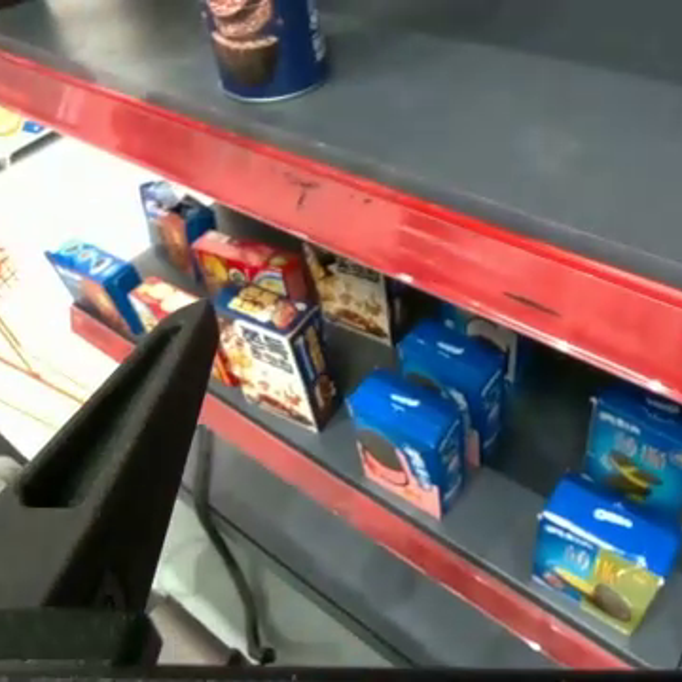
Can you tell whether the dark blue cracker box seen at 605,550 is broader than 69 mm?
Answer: Yes.
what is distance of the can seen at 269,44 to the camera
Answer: Maybe 30.6 cm.
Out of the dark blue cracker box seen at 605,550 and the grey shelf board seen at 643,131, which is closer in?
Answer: the grey shelf board
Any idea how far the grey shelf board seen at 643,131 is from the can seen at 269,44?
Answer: 18.4 cm or so.
